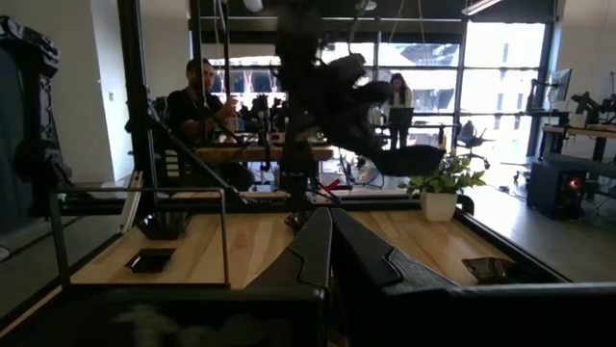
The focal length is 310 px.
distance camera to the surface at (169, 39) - 151.4 in
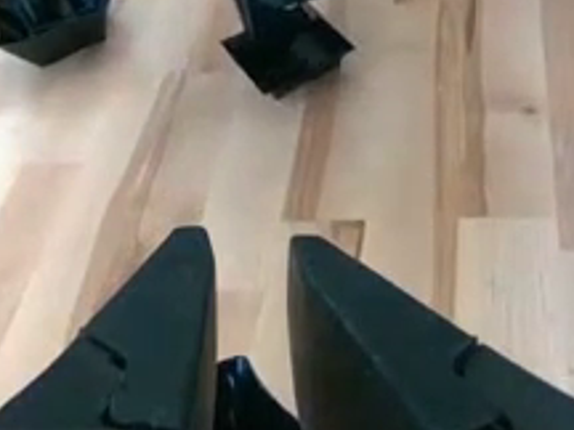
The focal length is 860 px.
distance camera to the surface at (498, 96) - 18.8 in
